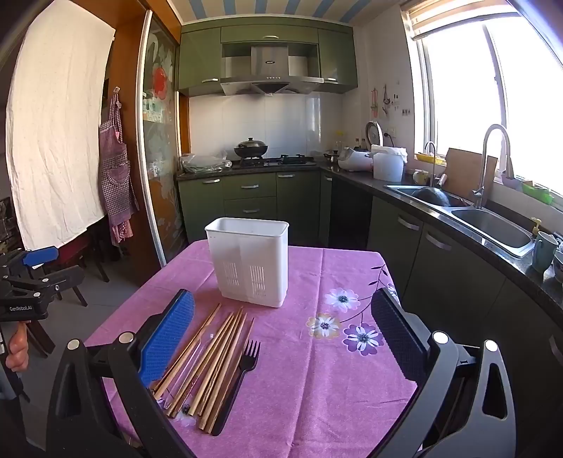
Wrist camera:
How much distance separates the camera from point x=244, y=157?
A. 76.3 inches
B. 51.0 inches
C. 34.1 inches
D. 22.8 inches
A
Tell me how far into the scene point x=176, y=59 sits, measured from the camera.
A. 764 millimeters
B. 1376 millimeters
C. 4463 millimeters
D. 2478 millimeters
B
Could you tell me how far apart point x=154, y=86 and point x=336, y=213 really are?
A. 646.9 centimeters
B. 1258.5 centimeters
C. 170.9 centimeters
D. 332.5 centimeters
C
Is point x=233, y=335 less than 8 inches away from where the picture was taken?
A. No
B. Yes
A
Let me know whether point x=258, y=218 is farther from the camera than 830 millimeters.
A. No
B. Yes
B
